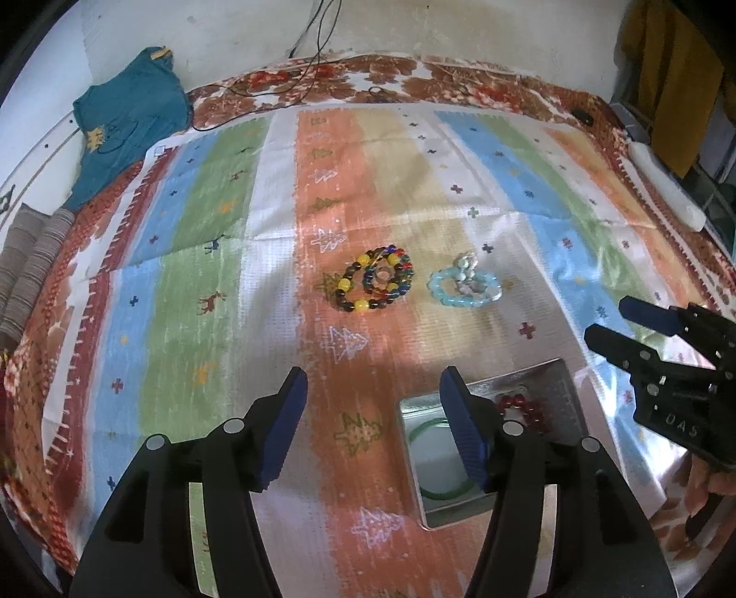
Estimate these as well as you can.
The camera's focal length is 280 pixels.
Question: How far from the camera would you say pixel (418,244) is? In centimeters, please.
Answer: About 32.5 centimeters.

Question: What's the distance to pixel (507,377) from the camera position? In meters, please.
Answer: I'd estimate 0.190 meters.

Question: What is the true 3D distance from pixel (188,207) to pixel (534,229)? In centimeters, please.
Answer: About 51.7 centimeters.

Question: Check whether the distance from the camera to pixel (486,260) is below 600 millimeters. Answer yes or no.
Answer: yes

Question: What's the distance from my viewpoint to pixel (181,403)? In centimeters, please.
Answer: I'd estimate 21.2 centimeters.

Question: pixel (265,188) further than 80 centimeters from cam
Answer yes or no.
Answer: no

